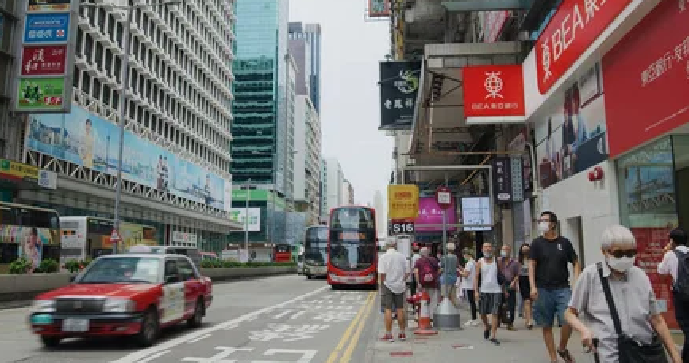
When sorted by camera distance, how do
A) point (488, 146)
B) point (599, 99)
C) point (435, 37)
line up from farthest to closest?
point (435, 37)
point (488, 146)
point (599, 99)

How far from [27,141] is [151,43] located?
21.2 m

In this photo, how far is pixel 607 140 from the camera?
1081cm

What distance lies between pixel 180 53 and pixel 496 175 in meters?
51.7

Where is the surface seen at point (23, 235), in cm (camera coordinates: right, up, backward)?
(-1366, -229, -2503)

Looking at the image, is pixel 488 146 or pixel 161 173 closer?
pixel 488 146

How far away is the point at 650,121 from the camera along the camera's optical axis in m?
9.07

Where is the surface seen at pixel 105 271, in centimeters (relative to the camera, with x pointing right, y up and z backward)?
(-414, -156, -1024)

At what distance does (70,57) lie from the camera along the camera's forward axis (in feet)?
100

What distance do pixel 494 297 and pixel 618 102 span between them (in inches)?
157

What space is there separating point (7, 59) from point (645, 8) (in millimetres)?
36121

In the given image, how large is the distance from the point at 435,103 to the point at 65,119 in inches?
1151

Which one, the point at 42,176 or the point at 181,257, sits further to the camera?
the point at 42,176

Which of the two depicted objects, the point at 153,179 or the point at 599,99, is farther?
the point at 153,179

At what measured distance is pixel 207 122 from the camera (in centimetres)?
7356

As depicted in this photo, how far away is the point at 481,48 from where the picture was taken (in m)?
16.8

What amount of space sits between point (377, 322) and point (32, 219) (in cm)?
1872

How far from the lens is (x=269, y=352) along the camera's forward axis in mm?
9340

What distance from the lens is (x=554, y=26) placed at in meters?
12.9

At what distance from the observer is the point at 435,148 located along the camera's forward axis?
27.7m

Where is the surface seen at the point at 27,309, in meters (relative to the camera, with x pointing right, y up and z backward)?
(-9.00, -3.65, -16.81)

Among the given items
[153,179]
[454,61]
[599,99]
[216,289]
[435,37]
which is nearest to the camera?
[599,99]

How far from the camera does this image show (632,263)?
374 cm
